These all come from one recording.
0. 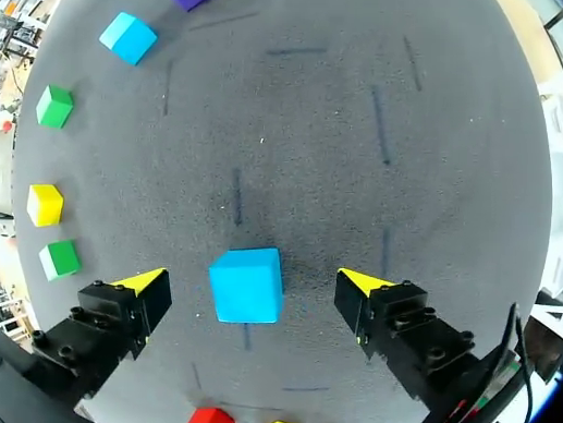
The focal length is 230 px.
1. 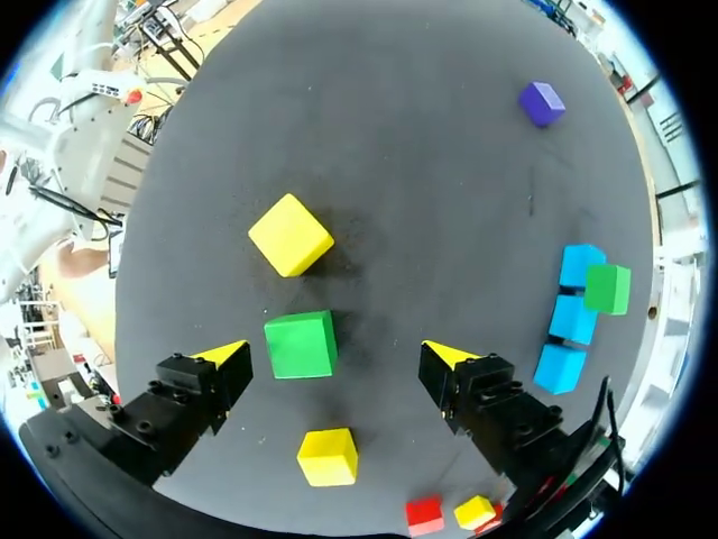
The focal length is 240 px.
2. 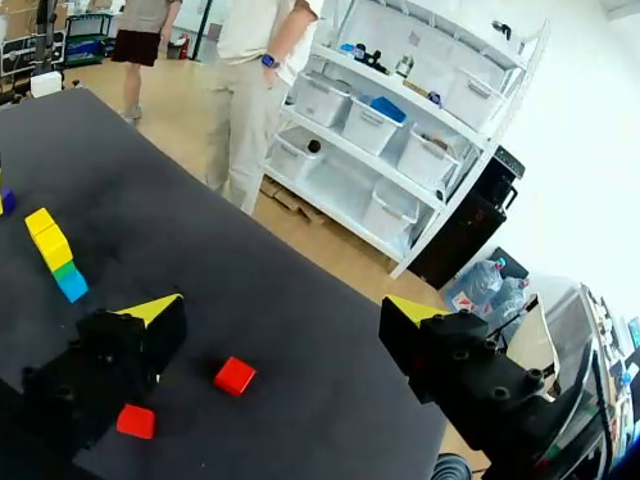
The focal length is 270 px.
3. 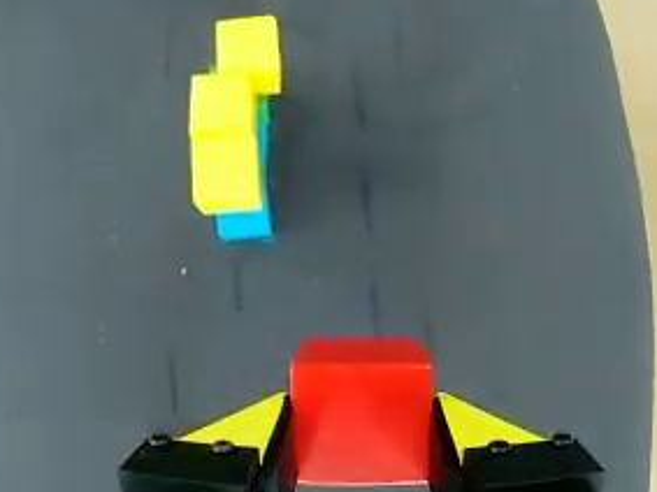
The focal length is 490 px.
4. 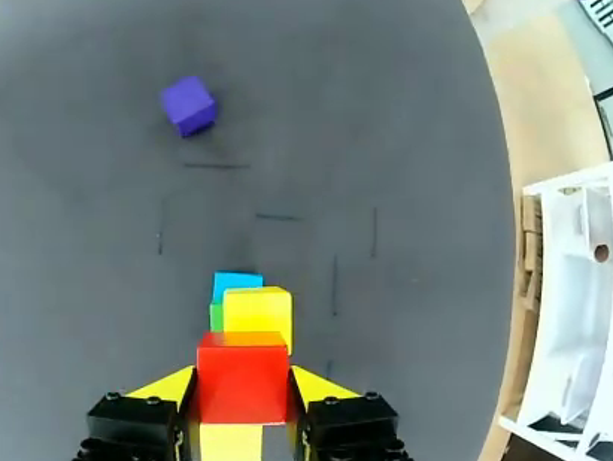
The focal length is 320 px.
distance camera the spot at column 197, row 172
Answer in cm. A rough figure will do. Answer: 22
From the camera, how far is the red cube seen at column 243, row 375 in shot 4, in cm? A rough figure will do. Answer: 9
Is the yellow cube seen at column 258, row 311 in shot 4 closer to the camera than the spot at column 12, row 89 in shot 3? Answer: yes
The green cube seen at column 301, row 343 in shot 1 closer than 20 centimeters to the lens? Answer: yes
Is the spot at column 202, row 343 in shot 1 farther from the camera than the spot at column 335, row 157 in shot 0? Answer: yes
